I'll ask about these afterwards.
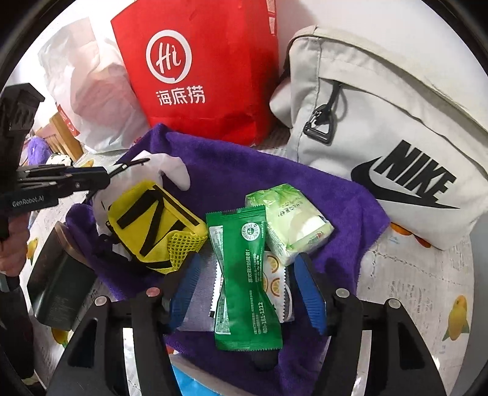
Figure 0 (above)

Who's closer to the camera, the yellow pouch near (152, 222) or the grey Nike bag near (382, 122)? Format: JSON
{"answer": "grey Nike bag"}

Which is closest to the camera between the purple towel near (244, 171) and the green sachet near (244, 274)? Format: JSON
{"answer": "green sachet"}

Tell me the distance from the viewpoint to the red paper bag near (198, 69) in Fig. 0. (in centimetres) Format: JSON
{"answer_cm": 19.1}

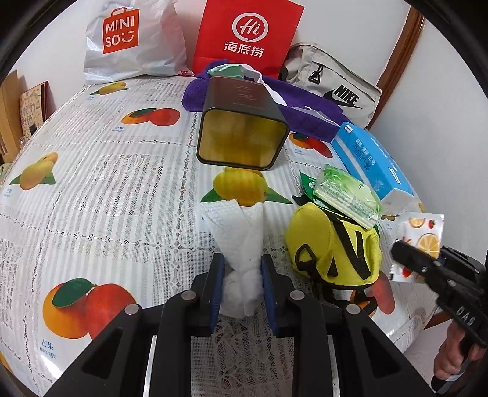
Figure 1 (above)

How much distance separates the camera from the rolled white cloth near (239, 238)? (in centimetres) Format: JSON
{"answer_cm": 13.1}

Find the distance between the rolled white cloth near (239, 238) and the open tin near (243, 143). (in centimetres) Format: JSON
{"answer_cm": 9.1}

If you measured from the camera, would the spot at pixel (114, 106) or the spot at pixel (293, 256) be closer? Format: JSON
{"answer": "spot at pixel (293, 256)"}

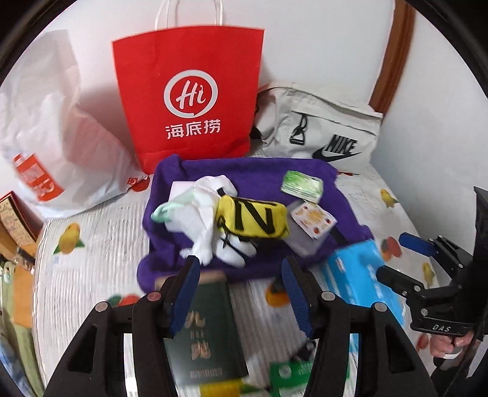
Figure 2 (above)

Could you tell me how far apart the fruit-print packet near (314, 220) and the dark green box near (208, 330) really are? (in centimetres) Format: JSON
{"answer_cm": 23.8}

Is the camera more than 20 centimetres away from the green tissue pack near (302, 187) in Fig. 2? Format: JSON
{"answer": true}

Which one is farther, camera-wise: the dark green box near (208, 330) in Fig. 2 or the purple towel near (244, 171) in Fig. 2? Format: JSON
{"answer": "purple towel"}

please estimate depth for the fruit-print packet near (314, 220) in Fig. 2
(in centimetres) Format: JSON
{"answer_cm": 30.2}

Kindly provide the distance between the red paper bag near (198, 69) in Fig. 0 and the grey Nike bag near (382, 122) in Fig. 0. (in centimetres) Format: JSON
{"answer_cm": 21.2}

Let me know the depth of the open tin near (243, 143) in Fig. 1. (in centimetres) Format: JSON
{"answer_cm": 16.8}

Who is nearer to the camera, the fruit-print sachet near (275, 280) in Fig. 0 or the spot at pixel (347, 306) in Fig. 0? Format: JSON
{"answer": "spot at pixel (347, 306) in Fig. 0"}

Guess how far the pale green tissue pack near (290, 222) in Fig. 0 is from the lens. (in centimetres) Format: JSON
{"answer_cm": 14.9}

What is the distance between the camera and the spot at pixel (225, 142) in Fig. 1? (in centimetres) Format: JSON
{"answer_cm": 16.4}

